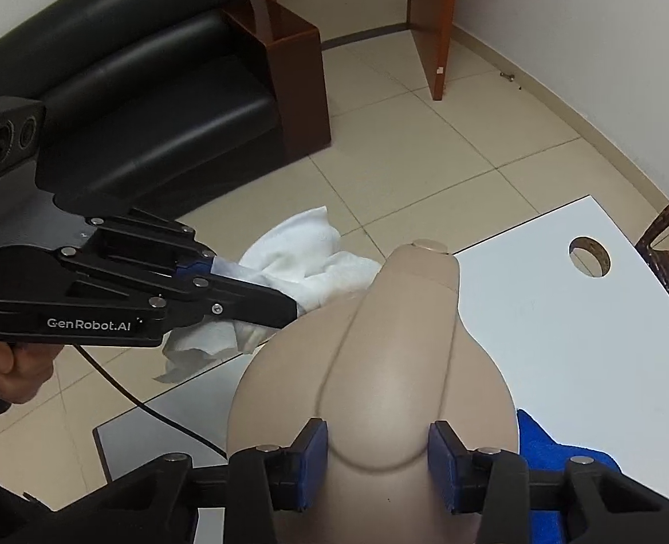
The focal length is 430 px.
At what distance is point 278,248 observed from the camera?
0.21 m

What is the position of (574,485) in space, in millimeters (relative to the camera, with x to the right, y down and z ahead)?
(47, 41, 66)

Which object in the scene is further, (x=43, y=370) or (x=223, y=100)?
(x=223, y=100)

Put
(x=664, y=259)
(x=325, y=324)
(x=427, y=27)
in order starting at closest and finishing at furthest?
(x=325, y=324), (x=664, y=259), (x=427, y=27)

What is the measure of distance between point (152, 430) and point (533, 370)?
42.0 centimetres

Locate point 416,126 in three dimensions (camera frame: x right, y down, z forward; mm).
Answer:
(344, -645, 1780)

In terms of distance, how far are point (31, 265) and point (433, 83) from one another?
2006 millimetres

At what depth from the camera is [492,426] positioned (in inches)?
6.04

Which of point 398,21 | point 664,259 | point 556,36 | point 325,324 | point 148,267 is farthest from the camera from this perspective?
point 398,21

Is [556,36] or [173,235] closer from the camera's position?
[173,235]

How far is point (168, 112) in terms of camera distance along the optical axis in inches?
54.75

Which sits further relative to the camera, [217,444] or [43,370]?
[217,444]

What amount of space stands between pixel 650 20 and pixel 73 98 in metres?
2.22

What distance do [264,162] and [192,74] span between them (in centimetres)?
48.3

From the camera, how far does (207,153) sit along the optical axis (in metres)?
1.40

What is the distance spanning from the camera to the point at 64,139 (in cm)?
142.9

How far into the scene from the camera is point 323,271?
0.23m

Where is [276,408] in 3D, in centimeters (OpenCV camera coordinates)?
(-2.2, 5.0, 15.2)

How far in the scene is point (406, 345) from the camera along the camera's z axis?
17.9cm

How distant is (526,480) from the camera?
2.81 inches

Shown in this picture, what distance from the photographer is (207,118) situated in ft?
4.42

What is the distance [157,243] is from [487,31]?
7.776 ft

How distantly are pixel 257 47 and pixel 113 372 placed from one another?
118.1cm
